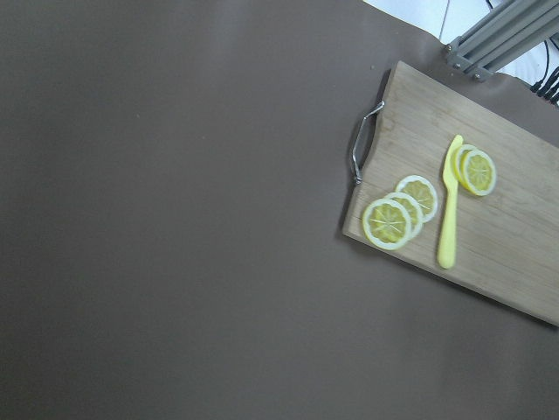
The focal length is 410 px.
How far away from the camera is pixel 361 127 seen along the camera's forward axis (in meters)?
0.499

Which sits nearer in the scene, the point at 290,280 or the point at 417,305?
the point at 290,280

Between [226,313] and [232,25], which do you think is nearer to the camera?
[226,313]

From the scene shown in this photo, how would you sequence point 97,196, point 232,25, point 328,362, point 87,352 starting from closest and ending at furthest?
point 87,352, point 97,196, point 328,362, point 232,25

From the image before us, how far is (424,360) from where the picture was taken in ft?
1.549

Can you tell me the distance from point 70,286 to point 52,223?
63mm

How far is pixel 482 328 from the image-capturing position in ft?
1.646

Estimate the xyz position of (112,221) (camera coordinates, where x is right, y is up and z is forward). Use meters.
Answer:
(-0.167, -0.009, 0.404)

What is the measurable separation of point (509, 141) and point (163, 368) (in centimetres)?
51.4

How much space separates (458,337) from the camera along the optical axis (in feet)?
1.607

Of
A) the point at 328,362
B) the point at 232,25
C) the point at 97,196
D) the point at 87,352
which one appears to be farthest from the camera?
the point at 232,25

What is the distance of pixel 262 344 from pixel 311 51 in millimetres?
352

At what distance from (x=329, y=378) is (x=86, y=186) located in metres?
0.321

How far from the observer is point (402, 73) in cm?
52.0

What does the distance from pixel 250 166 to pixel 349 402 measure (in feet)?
0.913

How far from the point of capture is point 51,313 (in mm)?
375

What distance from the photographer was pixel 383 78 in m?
0.528

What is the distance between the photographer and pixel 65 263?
386 mm

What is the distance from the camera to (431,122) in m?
0.517

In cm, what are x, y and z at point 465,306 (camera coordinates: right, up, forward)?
(22.8, -11.6, 50.0)

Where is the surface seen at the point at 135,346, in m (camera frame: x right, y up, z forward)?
(-0.138, -0.128, 0.390)

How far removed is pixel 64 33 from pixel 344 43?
1.067ft

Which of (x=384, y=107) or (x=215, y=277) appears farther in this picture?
(x=384, y=107)
